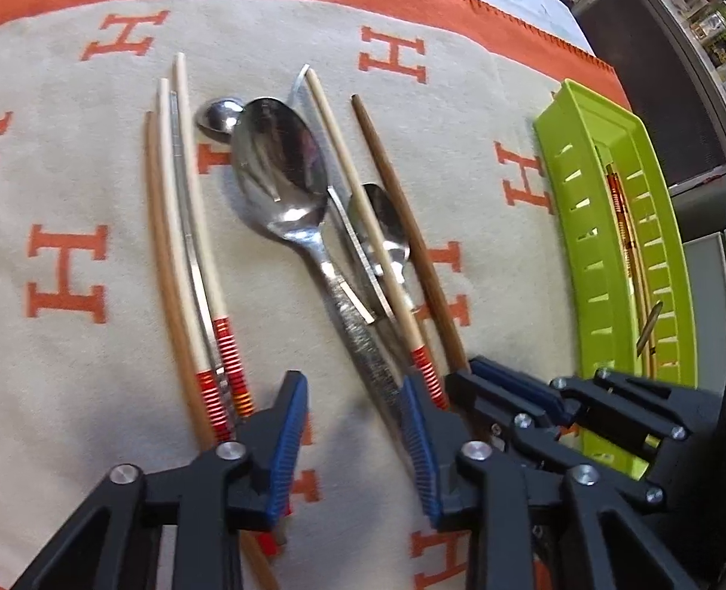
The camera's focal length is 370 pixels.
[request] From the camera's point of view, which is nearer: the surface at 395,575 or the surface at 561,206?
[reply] the surface at 395,575
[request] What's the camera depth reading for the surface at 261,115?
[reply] ~129 mm
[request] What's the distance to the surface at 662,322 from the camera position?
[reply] ~220 mm
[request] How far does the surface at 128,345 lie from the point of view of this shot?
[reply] ~127 mm
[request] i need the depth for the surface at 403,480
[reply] ~154 mm
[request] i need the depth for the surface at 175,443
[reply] ~127 mm
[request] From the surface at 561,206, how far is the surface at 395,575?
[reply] ~238 mm
